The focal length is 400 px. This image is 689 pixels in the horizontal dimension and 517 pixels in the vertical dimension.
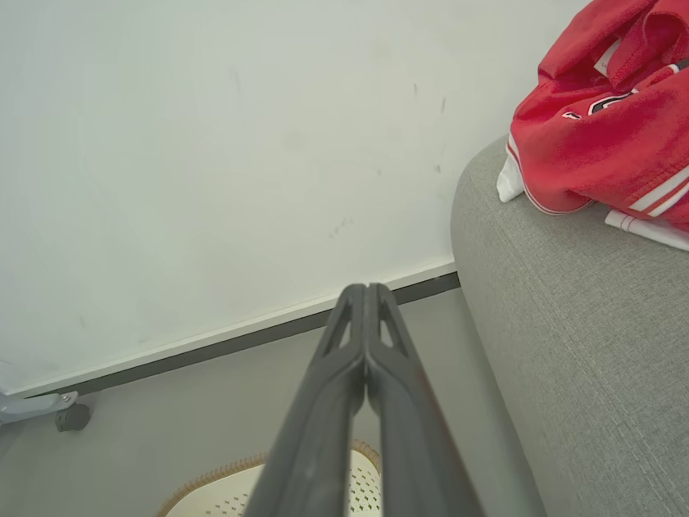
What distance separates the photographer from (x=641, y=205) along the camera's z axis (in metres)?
0.216

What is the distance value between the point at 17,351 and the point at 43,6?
0.697 metres

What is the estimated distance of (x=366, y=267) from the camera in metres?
0.729

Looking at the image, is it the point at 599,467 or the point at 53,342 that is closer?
the point at 599,467

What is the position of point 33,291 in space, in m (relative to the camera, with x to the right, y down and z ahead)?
(-0.586, 0.063, 0.781)

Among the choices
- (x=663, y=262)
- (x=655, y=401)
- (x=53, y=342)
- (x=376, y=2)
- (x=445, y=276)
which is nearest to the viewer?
(x=655, y=401)

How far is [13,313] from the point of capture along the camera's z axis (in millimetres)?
814

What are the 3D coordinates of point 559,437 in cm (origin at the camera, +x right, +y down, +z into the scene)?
(13.7, 11.5, 23.5)

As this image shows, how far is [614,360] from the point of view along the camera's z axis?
208 millimetres

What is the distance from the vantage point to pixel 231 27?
0.537 metres

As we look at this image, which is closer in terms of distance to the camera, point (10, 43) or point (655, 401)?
point (655, 401)

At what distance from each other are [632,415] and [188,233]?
2.213 feet

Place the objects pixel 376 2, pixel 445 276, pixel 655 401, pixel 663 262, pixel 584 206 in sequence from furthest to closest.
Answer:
pixel 445 276
pixel 376 2
pixel 584 206
pixel 663 262
pixel 655 401

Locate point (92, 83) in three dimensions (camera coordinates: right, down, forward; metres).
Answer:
(-0.346, -0.239, 0.580)

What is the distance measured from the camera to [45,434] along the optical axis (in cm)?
88.1

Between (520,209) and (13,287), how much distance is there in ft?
2.945

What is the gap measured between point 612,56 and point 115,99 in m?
0.607

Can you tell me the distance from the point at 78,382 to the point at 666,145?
1085 millimetres

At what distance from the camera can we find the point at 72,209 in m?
0.685

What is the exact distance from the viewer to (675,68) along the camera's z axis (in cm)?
20.0

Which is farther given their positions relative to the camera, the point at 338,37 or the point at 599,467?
the point at 338,37

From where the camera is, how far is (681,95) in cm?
18.7

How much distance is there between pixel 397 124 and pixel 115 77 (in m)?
0.392
